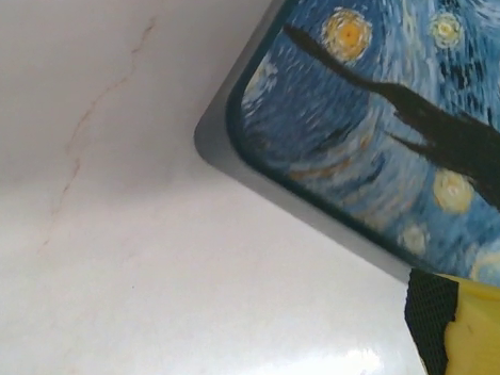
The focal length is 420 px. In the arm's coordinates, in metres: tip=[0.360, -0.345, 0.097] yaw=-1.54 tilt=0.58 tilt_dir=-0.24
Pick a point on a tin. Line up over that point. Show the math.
Tin: at (403, 90)
Where the gripper would land: (165, 249)
Offset right in the picture ~ 0.051 m
Offset up in the picture ~ 0.047 m
Picture right, in the arm's axes = (cos(yaw), sin(yaw)) = (cos(-1.54), sin(-1.54)) = (0.031, -1.000)
Picture up, in the arm's axes = (-sin(yaw), cos(yaw)) = (1.000, 0.031)
Move = offset right * picture right + offset up * picture up = 0.051 * (0.031, -1.000) + 0.047 * (1.000, 0.031) = (0.049, -0.050) m
New position = tip + move = (0.360, -0.345) + (0.049, -0.050) = (0.409, -0.395) m
Distance to move = sqrt(0.049**2 + (-0.050)**2) = 0.070 m
Lined up to begin with (within 0.02 m)? 0.070 >= 0.02, so no
